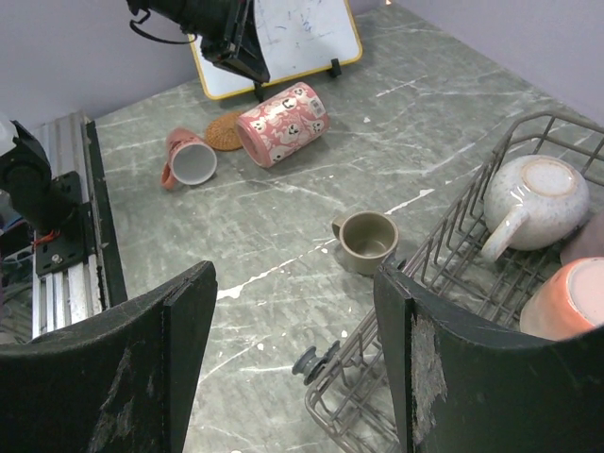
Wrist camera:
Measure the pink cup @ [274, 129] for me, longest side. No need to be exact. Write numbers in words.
one hundred thirty-six millimetres
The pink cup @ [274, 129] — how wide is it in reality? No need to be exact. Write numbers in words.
eighty-two millimetres
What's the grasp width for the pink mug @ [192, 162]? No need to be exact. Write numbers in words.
seventy-one millimetres
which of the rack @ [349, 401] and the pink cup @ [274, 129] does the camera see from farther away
the pink cup
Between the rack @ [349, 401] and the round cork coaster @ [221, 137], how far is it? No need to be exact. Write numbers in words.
four hundred sixty millimetres
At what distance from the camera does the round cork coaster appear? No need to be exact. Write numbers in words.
six hundred thirty-three millimetres
